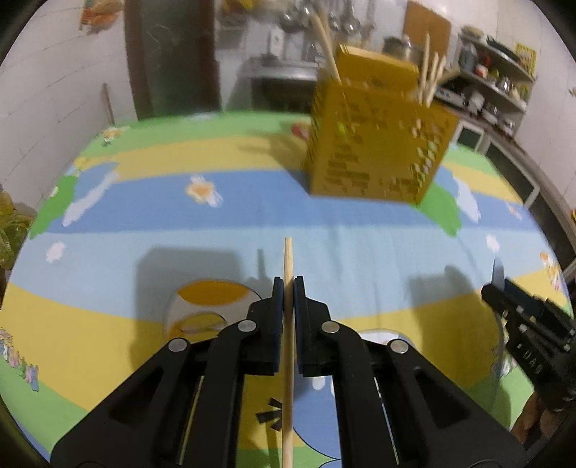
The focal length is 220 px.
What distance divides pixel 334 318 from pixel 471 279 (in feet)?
0.576

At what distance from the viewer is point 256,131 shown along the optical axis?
34.2 centimetres

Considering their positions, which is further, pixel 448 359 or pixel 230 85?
pixel 230 85

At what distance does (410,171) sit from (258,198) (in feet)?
0.574

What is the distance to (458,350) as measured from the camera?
0.135m

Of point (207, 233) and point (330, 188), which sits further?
point (330, 188)

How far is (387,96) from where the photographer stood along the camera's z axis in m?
0.157

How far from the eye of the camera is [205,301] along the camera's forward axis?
0.160 meters

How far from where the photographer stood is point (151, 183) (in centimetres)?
24.6

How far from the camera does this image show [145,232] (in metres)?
0.196

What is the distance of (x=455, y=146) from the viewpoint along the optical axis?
43.7 cm

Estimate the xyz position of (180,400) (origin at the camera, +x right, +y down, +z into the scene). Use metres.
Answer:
(-0.030, 0.048, 0.043)

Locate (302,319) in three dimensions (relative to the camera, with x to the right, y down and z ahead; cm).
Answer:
(0.6, 3.4, 8.1)

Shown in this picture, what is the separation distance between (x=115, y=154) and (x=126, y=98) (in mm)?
1400

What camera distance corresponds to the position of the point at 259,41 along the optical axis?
38.69 inches

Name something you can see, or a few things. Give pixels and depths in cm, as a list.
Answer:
- chopstick [288,259]: 13.8 cm

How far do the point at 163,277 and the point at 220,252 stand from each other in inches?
2.23

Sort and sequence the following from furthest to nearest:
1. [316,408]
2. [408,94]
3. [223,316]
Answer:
[408,94] > [223,316] > [316,408]
